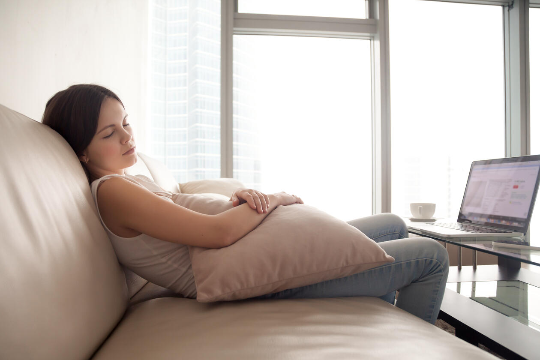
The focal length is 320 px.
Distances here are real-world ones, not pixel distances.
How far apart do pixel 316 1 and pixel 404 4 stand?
2.79 ft

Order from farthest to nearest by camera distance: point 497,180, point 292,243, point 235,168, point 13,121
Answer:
point 235,168, point 497,180, point 292,243, point 13,121

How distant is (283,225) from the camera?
2.58 ft

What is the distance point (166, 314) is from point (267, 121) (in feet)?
7.80

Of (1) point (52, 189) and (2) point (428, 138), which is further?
(2) point (428, 138)

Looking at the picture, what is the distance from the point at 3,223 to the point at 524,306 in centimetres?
137

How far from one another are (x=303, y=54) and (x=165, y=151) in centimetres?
152

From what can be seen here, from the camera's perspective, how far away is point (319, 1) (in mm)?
2936

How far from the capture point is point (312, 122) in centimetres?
299

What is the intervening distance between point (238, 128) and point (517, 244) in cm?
221

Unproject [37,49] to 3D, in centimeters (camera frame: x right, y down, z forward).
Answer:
(-69, -38, 96)

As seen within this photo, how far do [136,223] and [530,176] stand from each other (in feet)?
4.84

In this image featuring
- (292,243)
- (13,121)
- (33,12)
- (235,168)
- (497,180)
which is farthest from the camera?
(235,168)

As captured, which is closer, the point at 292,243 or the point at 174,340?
the point at 174,340

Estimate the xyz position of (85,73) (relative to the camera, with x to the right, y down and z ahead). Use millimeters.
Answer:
(-759, -437, 1339)

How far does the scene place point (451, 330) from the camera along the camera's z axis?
5.01 feet

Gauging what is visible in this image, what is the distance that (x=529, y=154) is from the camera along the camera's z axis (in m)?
2.92

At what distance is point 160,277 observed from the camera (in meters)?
0.84

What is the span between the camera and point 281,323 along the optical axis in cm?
64

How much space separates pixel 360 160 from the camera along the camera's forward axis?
3.06 meters

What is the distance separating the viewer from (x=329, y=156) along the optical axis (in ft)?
9.89

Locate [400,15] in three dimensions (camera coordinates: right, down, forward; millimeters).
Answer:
(1215, -1534, 3023)
